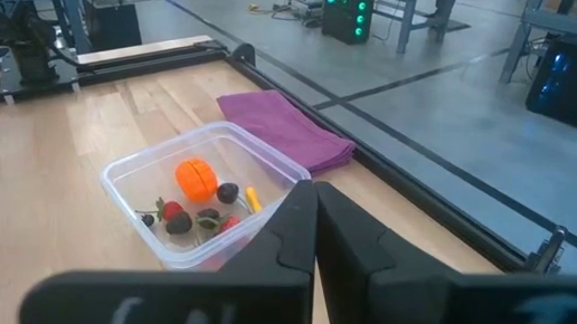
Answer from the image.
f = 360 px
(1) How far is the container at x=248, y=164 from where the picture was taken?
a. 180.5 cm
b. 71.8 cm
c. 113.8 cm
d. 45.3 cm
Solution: d
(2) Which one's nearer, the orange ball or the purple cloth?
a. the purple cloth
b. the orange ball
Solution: b
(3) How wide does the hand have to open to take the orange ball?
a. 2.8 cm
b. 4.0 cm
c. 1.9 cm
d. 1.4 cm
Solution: b
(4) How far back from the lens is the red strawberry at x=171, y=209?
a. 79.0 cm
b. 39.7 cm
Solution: b
